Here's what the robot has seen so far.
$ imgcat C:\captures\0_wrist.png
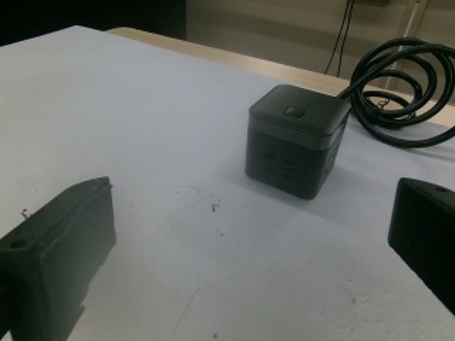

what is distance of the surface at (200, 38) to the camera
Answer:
~169.7 cm
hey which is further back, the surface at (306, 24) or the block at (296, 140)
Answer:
the surface at (306, 24)
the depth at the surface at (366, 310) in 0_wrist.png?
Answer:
~16.3 cm
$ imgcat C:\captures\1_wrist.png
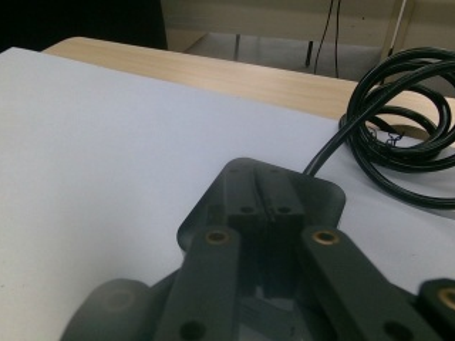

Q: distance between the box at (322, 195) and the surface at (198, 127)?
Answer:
~16.3 cm
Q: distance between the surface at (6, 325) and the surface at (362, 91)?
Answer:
~26.3 cm
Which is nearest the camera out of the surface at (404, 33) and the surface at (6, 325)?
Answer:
the surface at (6, 325)
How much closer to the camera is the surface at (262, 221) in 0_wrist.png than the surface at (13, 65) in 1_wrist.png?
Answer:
21.0 cm
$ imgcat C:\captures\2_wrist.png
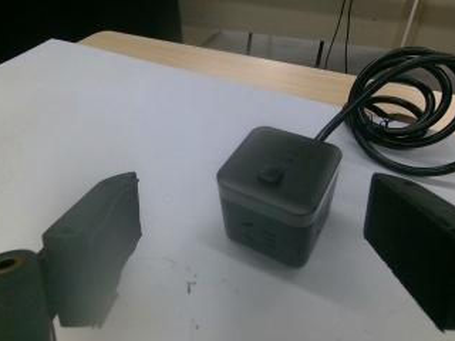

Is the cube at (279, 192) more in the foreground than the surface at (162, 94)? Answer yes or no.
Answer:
yes
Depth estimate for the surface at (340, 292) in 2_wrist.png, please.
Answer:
~18.1 cm
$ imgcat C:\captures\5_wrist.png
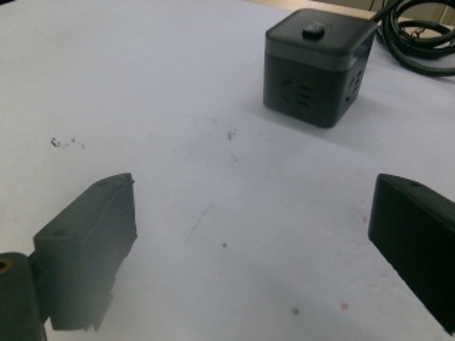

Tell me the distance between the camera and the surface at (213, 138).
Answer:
~22.1 cm
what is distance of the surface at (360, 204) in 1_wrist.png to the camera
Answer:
~20.3 cm
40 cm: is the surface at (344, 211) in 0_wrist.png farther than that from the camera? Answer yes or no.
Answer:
no
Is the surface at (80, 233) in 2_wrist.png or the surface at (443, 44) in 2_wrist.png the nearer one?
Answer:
the surface at (80, 233) in 2_wrist.png
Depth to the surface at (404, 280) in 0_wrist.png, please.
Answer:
~17.6 cm
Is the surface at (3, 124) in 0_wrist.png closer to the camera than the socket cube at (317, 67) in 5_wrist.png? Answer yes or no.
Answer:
no
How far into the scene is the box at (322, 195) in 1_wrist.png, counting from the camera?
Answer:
~13.8 cm
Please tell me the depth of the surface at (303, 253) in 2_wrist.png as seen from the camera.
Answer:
~18.4 cm
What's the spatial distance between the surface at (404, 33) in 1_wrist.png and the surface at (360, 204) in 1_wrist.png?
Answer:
~125.0 cm
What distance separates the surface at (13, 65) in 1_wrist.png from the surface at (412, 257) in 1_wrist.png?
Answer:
~51.0 cm
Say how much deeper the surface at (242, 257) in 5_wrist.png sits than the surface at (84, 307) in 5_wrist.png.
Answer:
~8.7 cm
